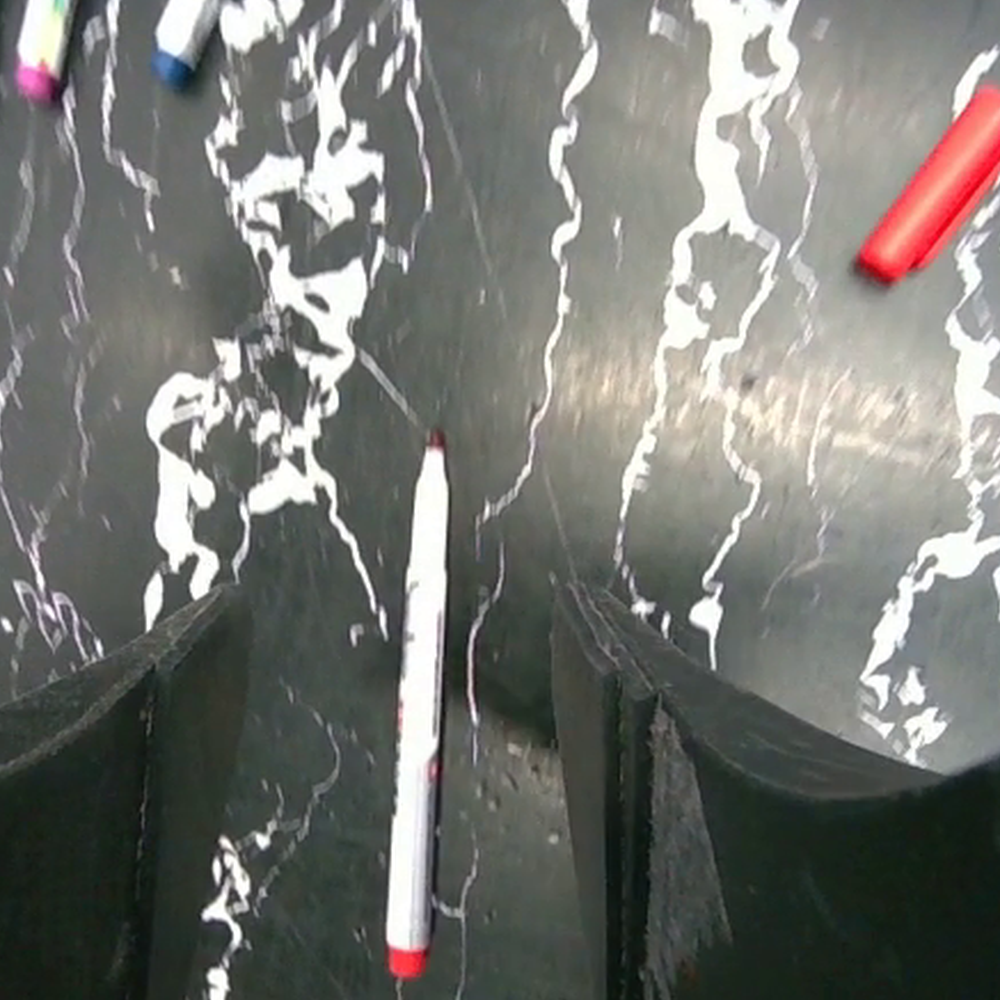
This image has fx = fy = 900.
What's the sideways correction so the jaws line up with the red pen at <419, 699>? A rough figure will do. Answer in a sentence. To be in line with the red pen at <419, 699>, the fingertips should slide 1 millimetre to the right.
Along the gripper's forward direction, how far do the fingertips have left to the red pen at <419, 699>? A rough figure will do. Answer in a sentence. Moving straight along its axis, the tool tip reaches the level of the red pen at <419, 699> after 22 millimetres.
